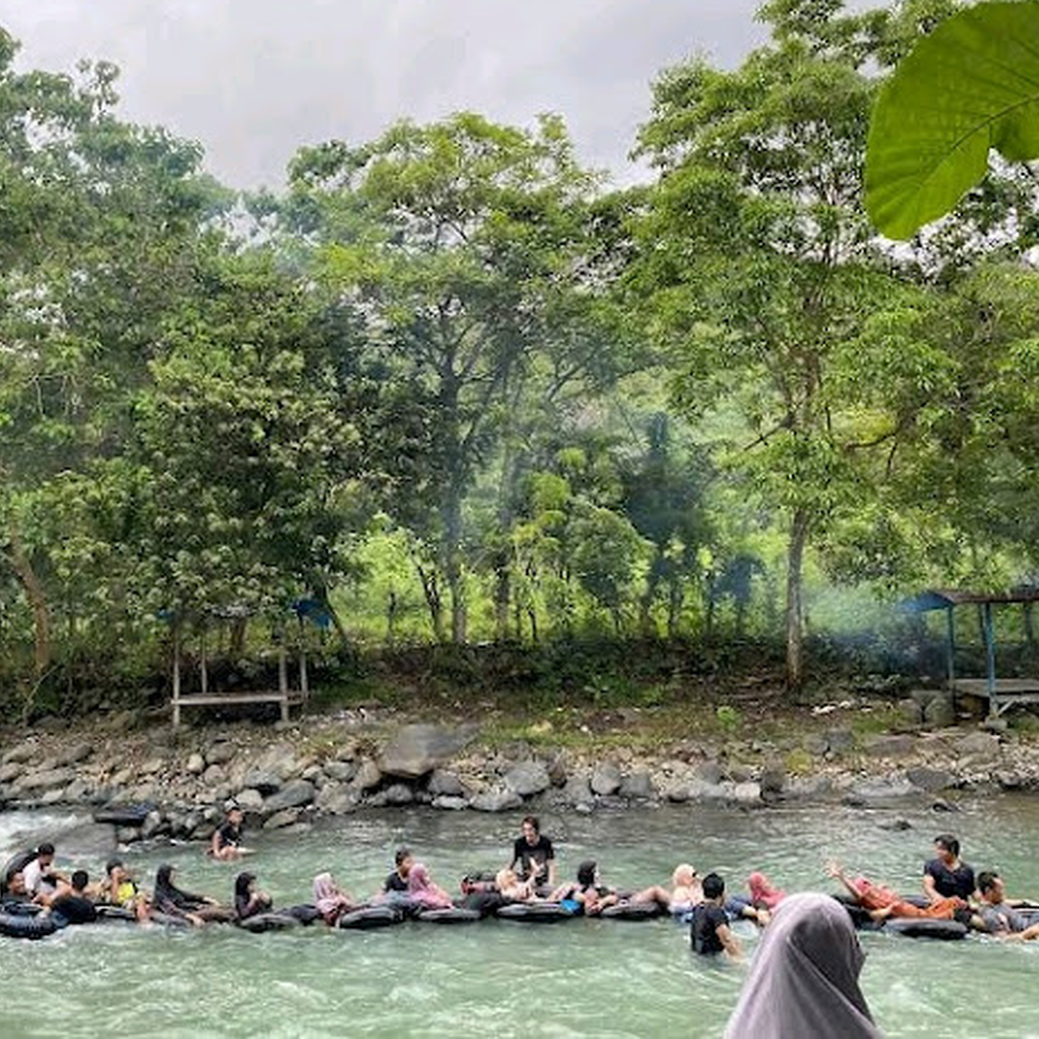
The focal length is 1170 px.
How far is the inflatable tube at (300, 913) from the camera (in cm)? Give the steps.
Opposite edges: (274, 913), (315, 906)
Real span ≈ 32.4 cm
Span in pixels = √((315 − 274)² + (913 − 906)²) = 42 px
Distance = focal length × real span ÷ span in pixels = 1170 × 32.4 ÷ 42 = 902.6 cm
